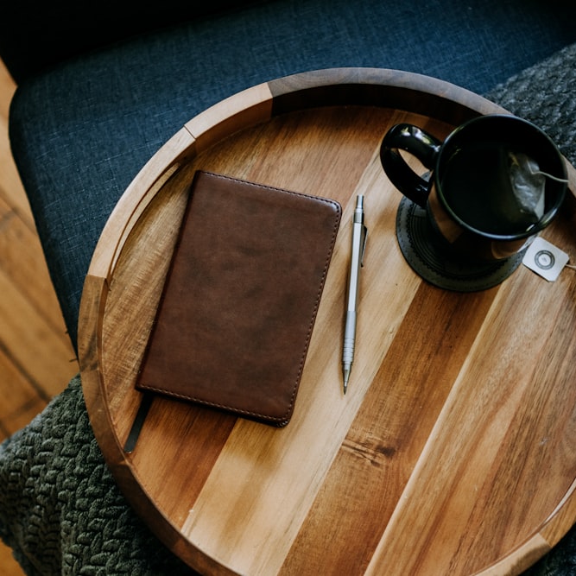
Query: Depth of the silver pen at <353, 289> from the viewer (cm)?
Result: 61.7 cm.
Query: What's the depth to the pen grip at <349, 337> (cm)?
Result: 61.2 cm.
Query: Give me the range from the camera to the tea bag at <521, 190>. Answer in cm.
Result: 54.5 cm.
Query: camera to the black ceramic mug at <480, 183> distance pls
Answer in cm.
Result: 55.7 cm.
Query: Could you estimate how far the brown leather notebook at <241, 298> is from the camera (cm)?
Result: 60.9 cm.
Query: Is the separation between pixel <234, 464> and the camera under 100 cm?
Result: Yes.
